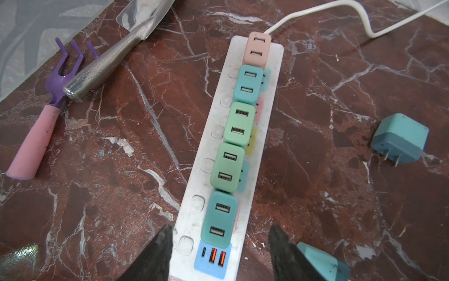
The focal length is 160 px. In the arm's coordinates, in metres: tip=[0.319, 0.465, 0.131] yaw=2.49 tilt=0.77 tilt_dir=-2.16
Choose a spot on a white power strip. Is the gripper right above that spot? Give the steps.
White power strip: pixel (198, 189)
Where the gripper would land: (222, 221)
Error right in the image ≈ -0.029 m
Error up in the image ≈ 0.025 m
Image right, in the arm's axes = (cos(yaw), sin(yaw)) = (cos(2.49), sin(2.49)) = (-0.795, 0.606)
Image up, in the arm's axes = (-sin(yaw), cos(yaw)) = (-0.606, -0.795)
Move = error right * image right + error up * image up = -0.029 * (-0.795, 0.606) + 0.025 * (-0.606, -0.795) = (0.008, -0.037) m
Target = tip + move = (0.319, 0.465) + (0.008, -0.037) = (0.327, 0.428) m
Length of the move = sqrt(0.008^2 + (-0.037)^2) = 0.038 m
Lined up (within 0.02 m)? 0.038 >= 0.02, so no
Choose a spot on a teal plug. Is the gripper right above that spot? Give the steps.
Teal plug: pixel (400, 138)
Where the gripper would land: (222, 221)
Error right in the image ≈ 0.216 m
Error up in the image ≈ 0.084 m
Image right, in the arm's axes = (cos(yaw), sin(yaw)) = (cos(2.49), sin(2.49)) = (-0.795, 0.606)
Image up, in the arm's axes = (-sin(yaw), cos(yaw)) = (-0.606, -0.795)
Move = error right * image right + error up * image up = 0.216 * (-0.795, 0.606) + 0.084 * (-0.606, -0.795) = (-0.223, 0.064) m
Target = tip + move = (0.319, 0.465) + (-0.223, 0.064) = (0.096, 0.529) m
Length of the move = sqrt((-0.223)^2 + 0.064^2) = 0.232 m
Lined up (within 0.02 m)? 0.232 >= 0.02, so no
